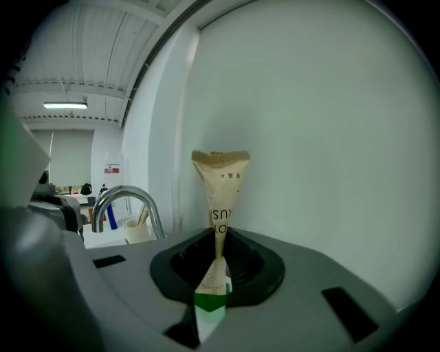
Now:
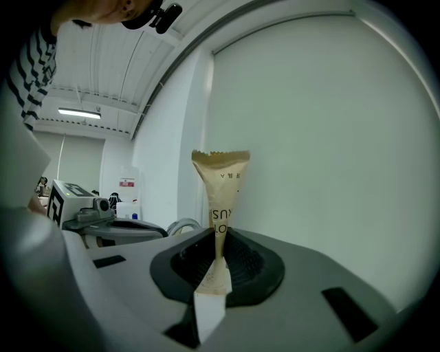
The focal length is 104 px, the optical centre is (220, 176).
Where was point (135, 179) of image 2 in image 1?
[120, 164]
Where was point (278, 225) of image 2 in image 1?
[263, 205]
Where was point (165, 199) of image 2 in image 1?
[140, 179]
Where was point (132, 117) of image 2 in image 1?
[119, 103]
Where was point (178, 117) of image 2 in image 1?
[154, 89]
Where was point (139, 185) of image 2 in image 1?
[125, 172]
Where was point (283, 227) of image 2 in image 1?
[271, 207]
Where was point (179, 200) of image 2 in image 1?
[150, 177]
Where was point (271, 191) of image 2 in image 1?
[253, 158]
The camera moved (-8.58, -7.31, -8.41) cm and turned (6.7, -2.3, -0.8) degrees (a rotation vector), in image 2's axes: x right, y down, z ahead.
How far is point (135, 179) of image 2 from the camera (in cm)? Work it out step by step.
In image 1: (120, 164)
Lens distortion: too large to triangulate
Estimated depth ≈ 107.5 cm
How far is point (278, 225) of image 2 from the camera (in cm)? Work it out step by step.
In image 1: (263, 205)
Lens distortion: too large to triangulate
Estimated depth ≈ 33.8 cm
